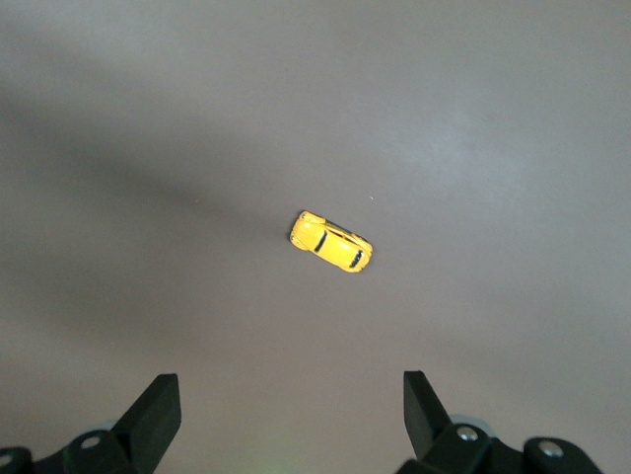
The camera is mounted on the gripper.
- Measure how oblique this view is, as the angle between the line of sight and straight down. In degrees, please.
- 15 degrees
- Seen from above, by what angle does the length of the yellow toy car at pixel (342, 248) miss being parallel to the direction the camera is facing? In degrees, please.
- 65 degrees
